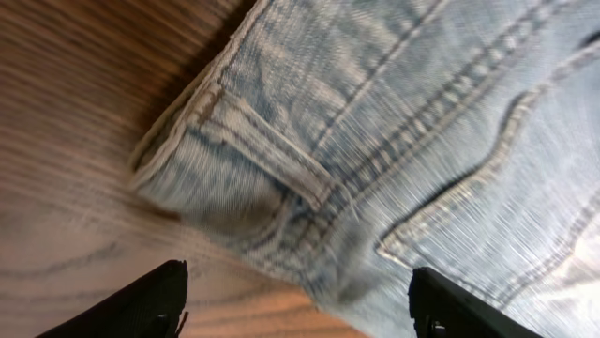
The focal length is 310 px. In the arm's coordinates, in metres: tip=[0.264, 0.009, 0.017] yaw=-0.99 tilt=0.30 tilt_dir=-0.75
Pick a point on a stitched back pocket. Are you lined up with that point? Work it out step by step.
Stitched back pocket: at (494, 233)
Where the gripper would land: (276, 225)
Error right in the image ≈ 0.124 m
Error up in the image ≈ -0.029 m
Image right, in the arm's axes = (cos(yaw), sin(yaw)) = (cos(-0.99), sin(-0.99)) = (0.549, -0.836)
Image up, in the arm's axes = (-sin(yaw), cos(yaw)) = (0.836, 0.549)
Move = error right * image right + error up * image up = 0.124 * (0.549, -0.836) + (-0.029) * (0.836, 0.549) = (0.044, -0.120) m
Goal = tip + move = (0.264, 0.009) + (0.044, -0.120) = (0.308, -0.111) m
Length of the move = sqrt(0.044^2 + (-0.120)^2) = 0.128 m
Lined up (within 0.02 m)? 0.128 >= 0.02, so no
